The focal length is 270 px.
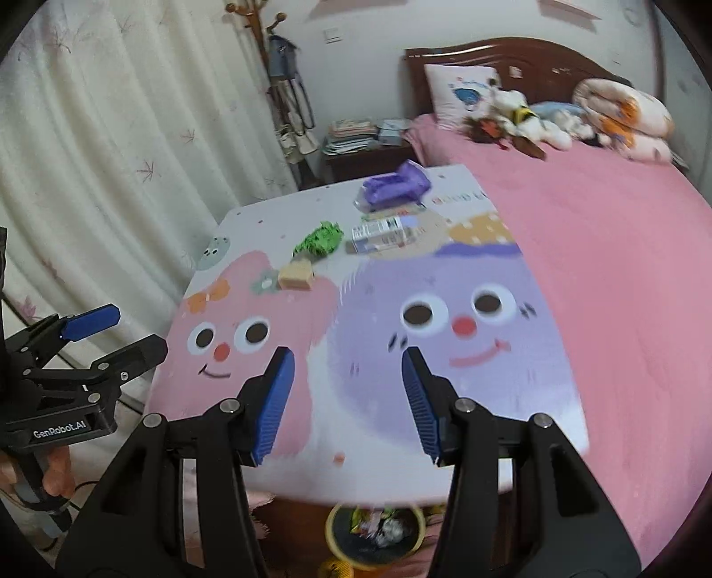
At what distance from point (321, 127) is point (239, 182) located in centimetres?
81.5

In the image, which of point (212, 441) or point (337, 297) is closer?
point (212, 441)

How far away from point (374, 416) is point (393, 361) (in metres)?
0.074

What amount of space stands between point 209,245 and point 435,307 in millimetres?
563

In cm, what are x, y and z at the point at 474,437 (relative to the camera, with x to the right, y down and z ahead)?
(3.6, 4.6, 6.2)

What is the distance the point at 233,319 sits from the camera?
17.38 inches

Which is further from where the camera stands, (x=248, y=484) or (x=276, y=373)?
(x=248, y=484)

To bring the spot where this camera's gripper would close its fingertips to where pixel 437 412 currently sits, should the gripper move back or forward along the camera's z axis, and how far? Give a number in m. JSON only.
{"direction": "back", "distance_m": 0.052}

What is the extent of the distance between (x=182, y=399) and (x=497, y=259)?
556 mm

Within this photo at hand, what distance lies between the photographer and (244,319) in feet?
1.430

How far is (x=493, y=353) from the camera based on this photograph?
0.975ft

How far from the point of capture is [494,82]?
0.979 metres

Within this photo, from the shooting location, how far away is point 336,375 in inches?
13.13

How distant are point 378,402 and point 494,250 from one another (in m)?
0.299

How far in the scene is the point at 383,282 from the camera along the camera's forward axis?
41.7 centimetres

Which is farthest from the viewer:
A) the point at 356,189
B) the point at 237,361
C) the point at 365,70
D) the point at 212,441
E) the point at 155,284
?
the point at 365,70

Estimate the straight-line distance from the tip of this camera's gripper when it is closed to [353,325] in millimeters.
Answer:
252

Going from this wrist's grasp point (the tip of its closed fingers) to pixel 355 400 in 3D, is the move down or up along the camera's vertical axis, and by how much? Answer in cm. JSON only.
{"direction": "down", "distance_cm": 11.2}

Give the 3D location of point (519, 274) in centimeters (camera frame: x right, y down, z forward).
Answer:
(26.0, -0.4, 35.9)

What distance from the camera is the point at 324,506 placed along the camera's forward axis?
0.735 ft

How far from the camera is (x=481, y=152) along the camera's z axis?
0.890 metres

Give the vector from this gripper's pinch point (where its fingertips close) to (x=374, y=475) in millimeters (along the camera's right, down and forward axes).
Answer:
(26, 179, 109)

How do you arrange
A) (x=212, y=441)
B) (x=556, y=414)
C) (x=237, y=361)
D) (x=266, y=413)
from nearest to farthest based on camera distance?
1. (x=212, y=441)
2. (x=266, y=413)
3. (x=556, y=414)
4. (x=237, y=361)

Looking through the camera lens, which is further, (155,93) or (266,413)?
(155,93)

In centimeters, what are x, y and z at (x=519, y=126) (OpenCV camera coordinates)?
(72.3, -64.4, 86.2)

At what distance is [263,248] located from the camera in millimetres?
560

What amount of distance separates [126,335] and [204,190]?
1.501ft
